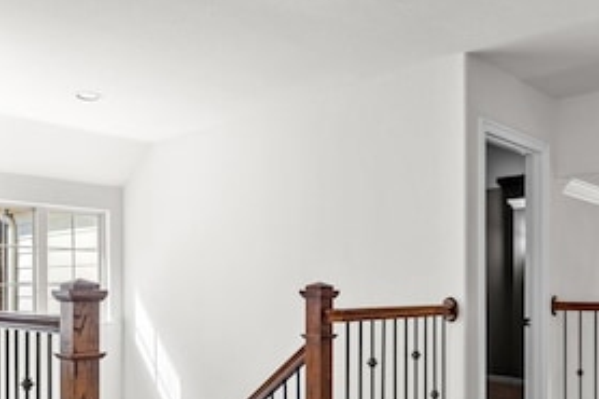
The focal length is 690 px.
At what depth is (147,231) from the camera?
6.24m

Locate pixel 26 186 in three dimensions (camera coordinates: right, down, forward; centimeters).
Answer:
(-237, -9, 605)

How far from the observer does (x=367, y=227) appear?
14.2ft

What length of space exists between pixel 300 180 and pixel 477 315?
156cm

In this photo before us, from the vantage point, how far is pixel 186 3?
323 centimetres

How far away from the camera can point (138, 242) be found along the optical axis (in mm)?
6337

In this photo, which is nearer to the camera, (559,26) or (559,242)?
(559,26)

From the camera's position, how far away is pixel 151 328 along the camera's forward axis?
612 cm

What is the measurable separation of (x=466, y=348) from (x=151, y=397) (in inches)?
133

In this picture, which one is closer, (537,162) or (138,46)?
(138,46)

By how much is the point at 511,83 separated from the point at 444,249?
1.15m

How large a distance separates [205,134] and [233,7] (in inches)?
93.8

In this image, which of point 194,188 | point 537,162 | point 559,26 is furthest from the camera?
point 194,188

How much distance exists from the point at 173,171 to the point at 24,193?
4.36ft

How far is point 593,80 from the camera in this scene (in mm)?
4366

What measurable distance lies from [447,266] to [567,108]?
5.28 ft

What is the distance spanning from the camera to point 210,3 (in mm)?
3232

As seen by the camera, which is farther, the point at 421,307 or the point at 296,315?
the point at 296,315

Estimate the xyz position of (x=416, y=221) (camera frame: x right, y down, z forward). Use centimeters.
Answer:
(68, 14, 404)

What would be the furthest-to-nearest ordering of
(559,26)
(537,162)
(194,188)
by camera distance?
(194,188), (537,162), (559,26)

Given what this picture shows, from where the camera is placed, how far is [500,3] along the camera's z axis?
3.26m

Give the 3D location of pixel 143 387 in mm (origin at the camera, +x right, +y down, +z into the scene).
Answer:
(-1436, 1730, 6169)

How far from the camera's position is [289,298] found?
4.85m
